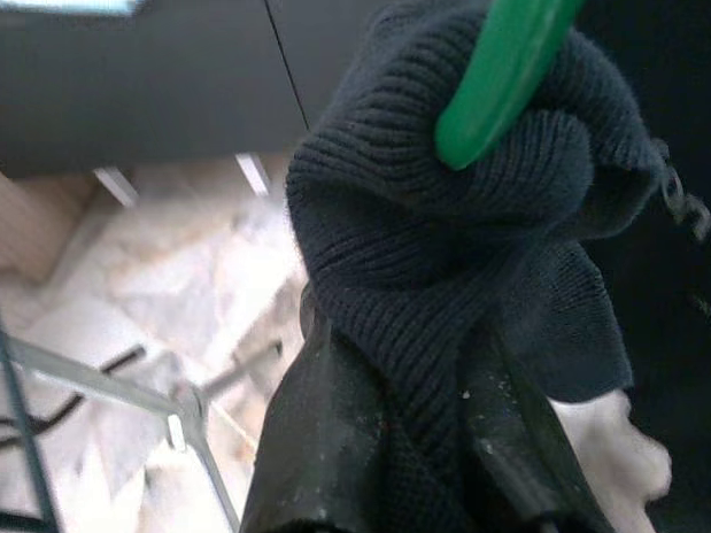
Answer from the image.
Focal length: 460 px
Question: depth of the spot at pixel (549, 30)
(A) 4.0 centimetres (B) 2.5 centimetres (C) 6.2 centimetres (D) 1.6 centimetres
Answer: C

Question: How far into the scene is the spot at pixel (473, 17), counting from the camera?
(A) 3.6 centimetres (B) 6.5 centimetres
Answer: B

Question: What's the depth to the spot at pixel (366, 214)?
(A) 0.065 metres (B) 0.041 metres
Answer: A

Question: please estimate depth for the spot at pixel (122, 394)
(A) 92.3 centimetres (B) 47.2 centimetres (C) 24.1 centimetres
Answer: B

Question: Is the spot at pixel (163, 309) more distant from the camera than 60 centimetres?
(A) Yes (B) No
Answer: A

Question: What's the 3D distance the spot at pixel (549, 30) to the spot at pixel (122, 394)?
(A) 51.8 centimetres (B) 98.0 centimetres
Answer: A

